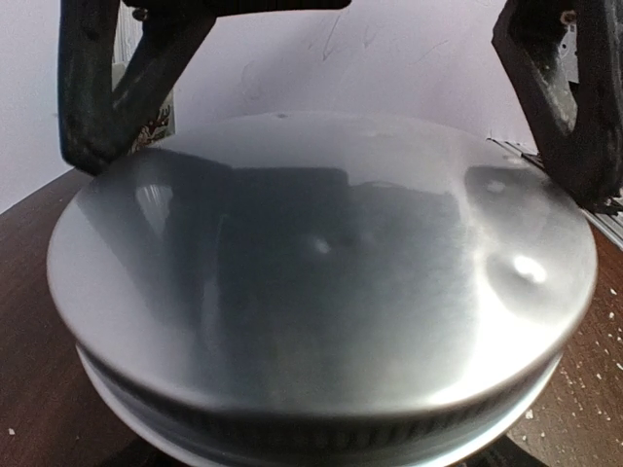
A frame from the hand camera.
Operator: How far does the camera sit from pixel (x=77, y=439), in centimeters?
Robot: Pixel (x=77, y=439) sits about 9.3 cm away.
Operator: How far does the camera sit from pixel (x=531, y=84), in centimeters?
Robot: Pixel (x=531, y=84) sits about 6.7 cm away.
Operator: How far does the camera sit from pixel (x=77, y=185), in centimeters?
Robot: Pixel (x=77, y=185) sits about 34.7 cm away.
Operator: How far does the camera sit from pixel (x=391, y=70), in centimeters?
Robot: Pixel (x=391, y=70) sits about 51.1 cm away.
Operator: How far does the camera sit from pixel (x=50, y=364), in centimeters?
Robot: Pixel (x=50, y=364) sits about 12.2 cm away.
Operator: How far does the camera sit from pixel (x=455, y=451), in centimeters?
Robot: Pixel (x=455, y=451) sits about 3.5 cm away.
